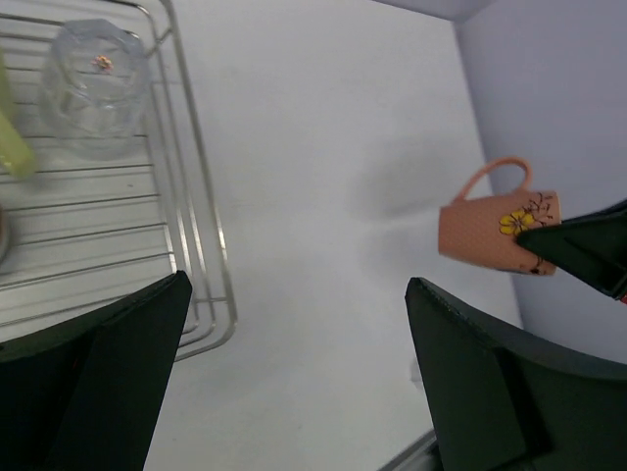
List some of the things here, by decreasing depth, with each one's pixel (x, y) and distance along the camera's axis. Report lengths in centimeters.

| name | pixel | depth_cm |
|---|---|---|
| metal wire dish rack | [86, 235] | 35.8 |
| clear glass cup | [95, 84] | 27.8 |

